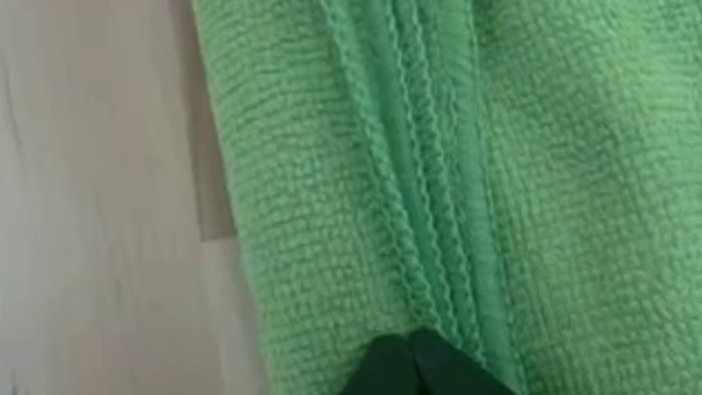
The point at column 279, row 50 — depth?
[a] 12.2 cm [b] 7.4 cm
[a]
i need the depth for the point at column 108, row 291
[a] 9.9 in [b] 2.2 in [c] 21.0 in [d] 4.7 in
[d]
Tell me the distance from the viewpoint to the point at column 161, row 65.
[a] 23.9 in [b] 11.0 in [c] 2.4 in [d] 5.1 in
[d]
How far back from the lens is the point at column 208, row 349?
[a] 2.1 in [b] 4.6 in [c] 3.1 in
[b]
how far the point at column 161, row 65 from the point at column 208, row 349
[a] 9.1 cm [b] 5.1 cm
[b]
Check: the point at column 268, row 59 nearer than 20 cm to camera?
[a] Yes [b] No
[a]
